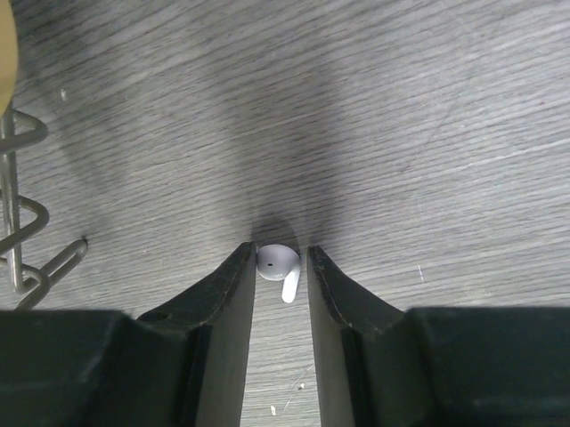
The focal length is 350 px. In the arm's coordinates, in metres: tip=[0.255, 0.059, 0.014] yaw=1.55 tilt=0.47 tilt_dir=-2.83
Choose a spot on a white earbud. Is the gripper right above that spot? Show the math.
White earbud: pixel (278, 260)
Going straight down, the gripper lands at: (279, 255)
Offset right in the picture ≈ 0.000 m
Offset up in the picture ≈ -0.001 m
Picture right, in the arm's axes = (cos(yaw), sin(yaw)) = (cos(1.55), sin(1.55)) = (0.021, 1.000)
Picture up, in the arm's axes = (-sin(yaw), cos(yaw)) = (-1.000, 0.021)
Move = offset right × picture right + offset up × picture up = 0.000 × (0.021, 1.000) + (-0.001) × (-1.000, 0.021) = (0.001, 0.000) m
New position = tip + move = (0.255, 0.059) + (0.001, 0.000) = (0.256, 0.059) m
Length of the move = √(0.001² + 0.000²) = 0.001 m
Lined up (within 0.02 m)? 0.001 < 0.02, so yes
